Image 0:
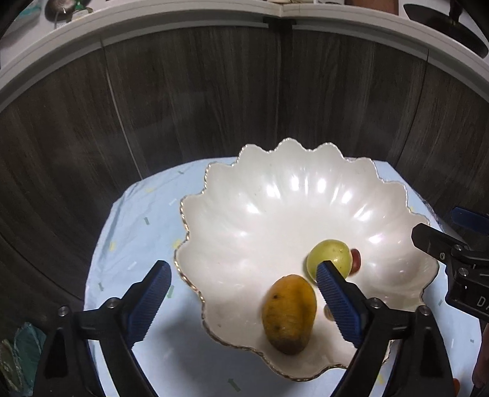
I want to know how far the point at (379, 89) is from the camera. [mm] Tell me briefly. Roughly 300 millimetres from the viewpoint.
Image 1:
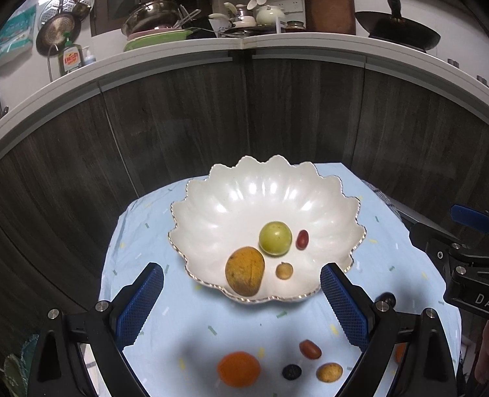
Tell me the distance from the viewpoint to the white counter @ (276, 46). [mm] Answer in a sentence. It's about 417 millimetres away.
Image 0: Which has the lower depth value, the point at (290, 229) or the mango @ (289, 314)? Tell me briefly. The mango @ (289, 314), it seems.
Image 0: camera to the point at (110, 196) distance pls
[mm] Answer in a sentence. Its depth is about 360 millimetres.
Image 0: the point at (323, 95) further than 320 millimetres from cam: Yes.
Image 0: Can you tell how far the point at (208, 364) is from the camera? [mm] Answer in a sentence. The depth is 133 millimetres.
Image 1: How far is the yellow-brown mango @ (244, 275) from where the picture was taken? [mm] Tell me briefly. About 217 millimetres from the camera.
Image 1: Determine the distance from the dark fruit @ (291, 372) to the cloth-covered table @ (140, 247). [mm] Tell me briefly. About 299 millimetres, straight-line.
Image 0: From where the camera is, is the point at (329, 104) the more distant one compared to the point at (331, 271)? Yes.
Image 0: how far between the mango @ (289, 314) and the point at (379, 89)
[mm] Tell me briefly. roughly 447 millimetres
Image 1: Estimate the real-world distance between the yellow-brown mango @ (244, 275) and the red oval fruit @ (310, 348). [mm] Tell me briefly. Roughly 119 millimetres.
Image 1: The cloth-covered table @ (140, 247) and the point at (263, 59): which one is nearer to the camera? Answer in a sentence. That's the cloth-covered table @ (140, 247).
